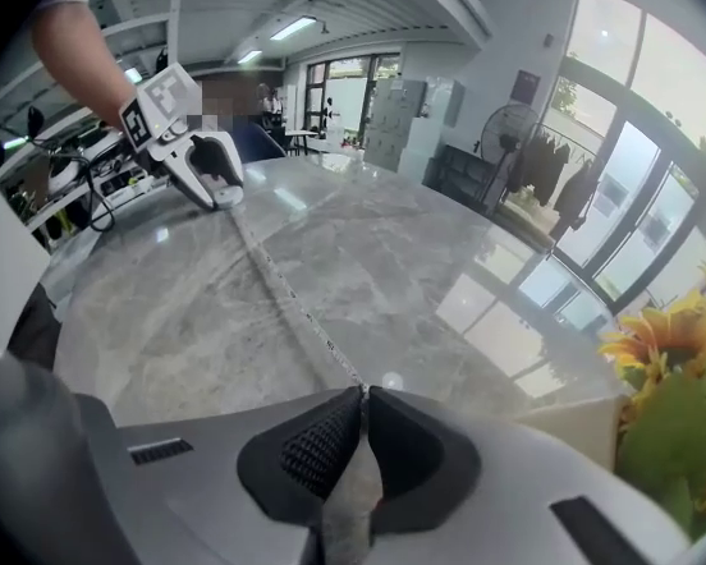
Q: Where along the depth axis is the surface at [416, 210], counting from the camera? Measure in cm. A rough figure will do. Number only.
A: 31
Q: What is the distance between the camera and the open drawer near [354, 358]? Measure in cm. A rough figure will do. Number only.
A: Not found
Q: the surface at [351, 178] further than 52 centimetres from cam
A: No
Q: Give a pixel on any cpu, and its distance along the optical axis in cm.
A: No cpu visible
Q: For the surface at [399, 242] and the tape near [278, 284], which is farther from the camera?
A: surface at [399, 242]
